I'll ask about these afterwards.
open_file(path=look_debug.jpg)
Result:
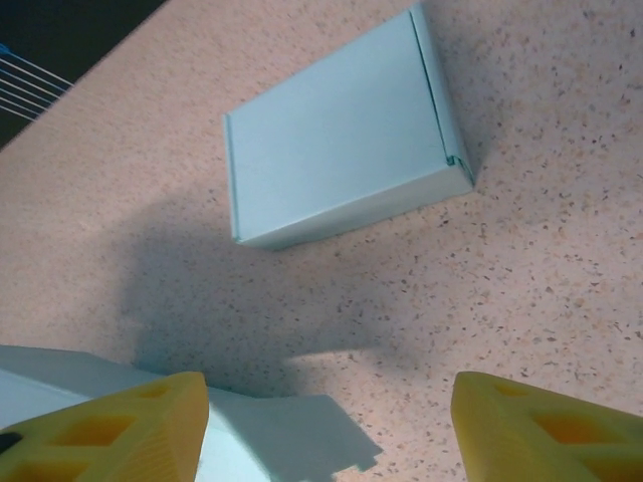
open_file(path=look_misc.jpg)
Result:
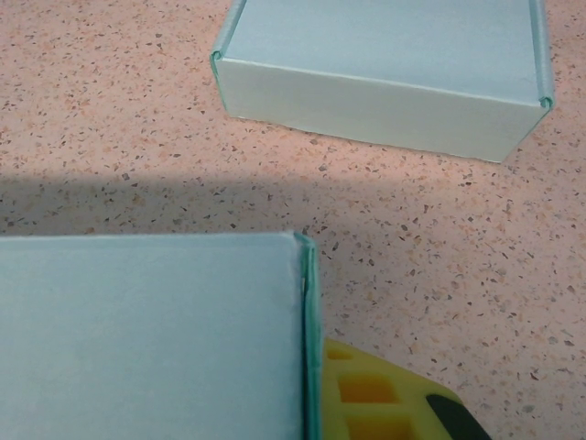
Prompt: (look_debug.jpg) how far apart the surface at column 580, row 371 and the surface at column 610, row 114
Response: My estimate is 0.128 m.

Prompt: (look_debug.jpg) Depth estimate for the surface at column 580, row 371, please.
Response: 0.186 m from the camera.

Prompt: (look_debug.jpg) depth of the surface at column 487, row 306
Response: Estimated at 0.213 m.

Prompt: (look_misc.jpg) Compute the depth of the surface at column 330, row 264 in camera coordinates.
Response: It's about 0.166 m away.

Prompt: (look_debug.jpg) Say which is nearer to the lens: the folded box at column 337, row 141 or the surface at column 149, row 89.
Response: It looks like the folded box at column 337, row 141 is nearer.

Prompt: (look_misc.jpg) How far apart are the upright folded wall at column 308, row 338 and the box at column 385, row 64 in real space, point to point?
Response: Best guess: 0.143 m.

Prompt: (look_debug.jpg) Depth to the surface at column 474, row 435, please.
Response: Maybe 0.080 m.

